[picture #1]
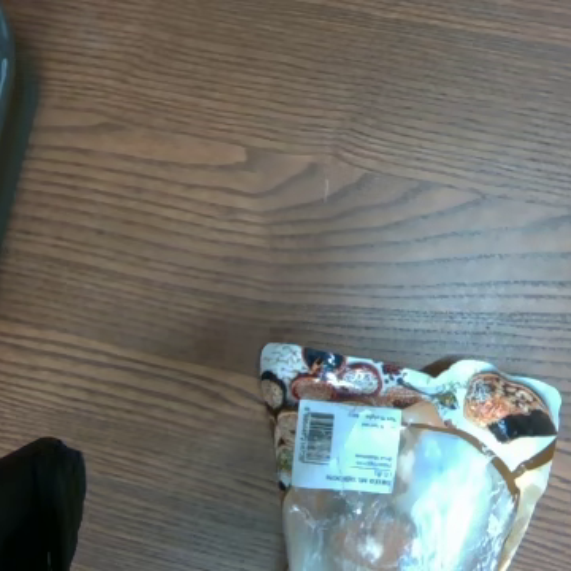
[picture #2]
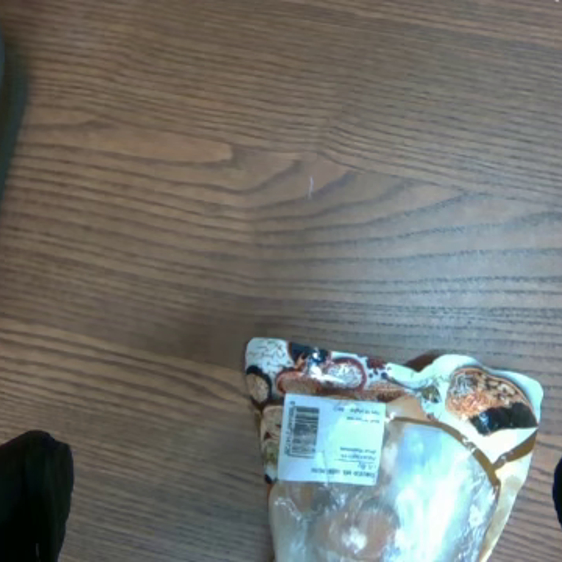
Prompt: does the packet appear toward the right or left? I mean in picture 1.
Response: Right.

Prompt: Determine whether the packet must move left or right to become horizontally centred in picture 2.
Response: Left.

